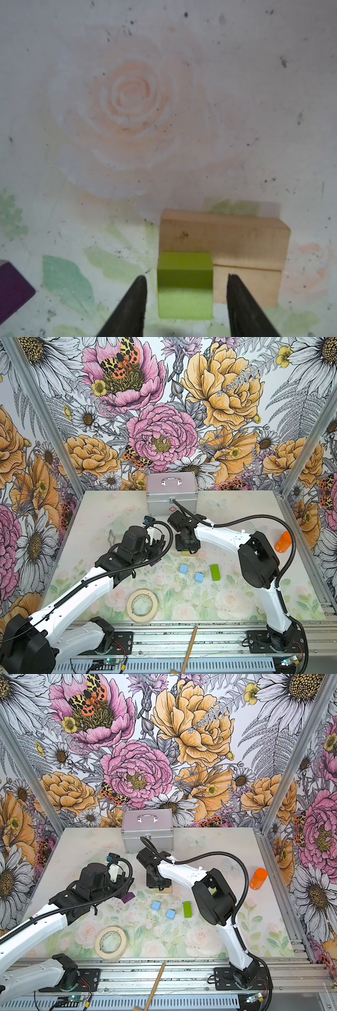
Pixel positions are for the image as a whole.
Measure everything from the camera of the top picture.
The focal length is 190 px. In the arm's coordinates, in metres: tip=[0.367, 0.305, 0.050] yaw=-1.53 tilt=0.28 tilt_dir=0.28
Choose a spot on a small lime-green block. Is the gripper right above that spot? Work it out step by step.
Small lime-green block: pixel (185, 303)
Going straight down, the gripper lands at: (185, 282)
Error right in the image ≈ 0.000 m
Error up in the image ≈ -0.012 m
Image right, in the arm's axes = (cos(yaw), sin(yaw)) = (cos(-1.53), sin(-1.53)) = (0.041, -0.999)
Image up, in the arm's axes = (-sin(yaw), cos(yaw)) = (0.999, 0.041)
Move = error right × image right + error up × image up = 0.000 × (0.041, -0.999) + (-0.012) × (0.999, 0.041) = (-0.012, 0.000) m
Goal = tip + move = (0.367, 0.305) + (-0.012, 0.000) = (0.355, 0.305) m
Distance to move = √((-0.012)² + 0.000²) = 0.012 m
Lined up (within 0.02 m)? 0.012 < 0.02, so yes
